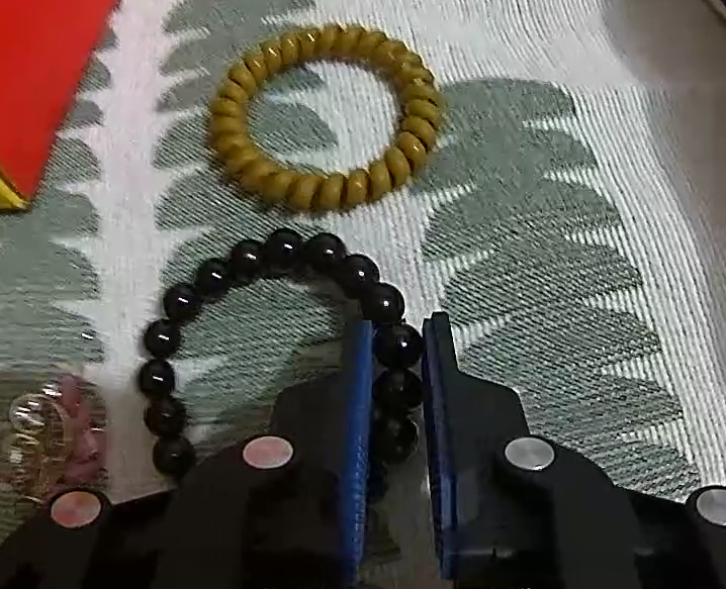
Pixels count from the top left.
Input: Report the point-to-point distance between the spot at x=477, y=355 and the spot at x=166, y=169.
A: 90 millimeters B: 314 millimeters C: 169 millimeters
Output: A
Input: What's the camera's distance to the spot at x=505, y=462?
A: 146 millimeters B: 78 millimeters C: 510 millimeters D: 273 millimeters
Output: B
Input: Tell me which of the spot at x=580, y=59 and the spot at x=477, y=355 is more distant from the lens.
A: the spot at x=477, y=355 B: the spot at x=580, y=59
Output: B
Input: Estimate how far from the lens the spot at x=494, y=237 is.
A: 142 millimeters B: 408 millimeters C: 241 millimeters
Output: A
